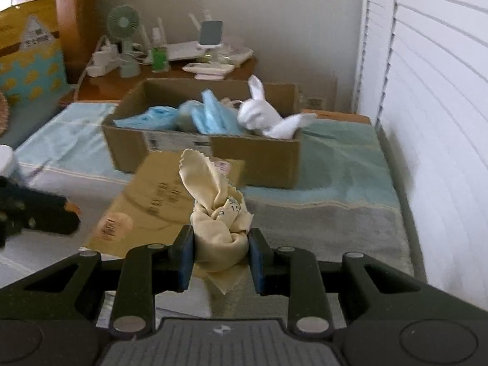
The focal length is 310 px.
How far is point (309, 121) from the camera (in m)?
0.305
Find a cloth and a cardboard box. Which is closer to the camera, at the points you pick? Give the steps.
Cloth: pixel (222, 219), depth ≈ 13.3 cm
Cardboard box: pixel (270, 161), depth ≈ 31.5 cm
Depths: 13.3 < 31.5
Answer: cloth
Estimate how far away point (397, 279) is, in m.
0.070
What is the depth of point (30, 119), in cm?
73.8
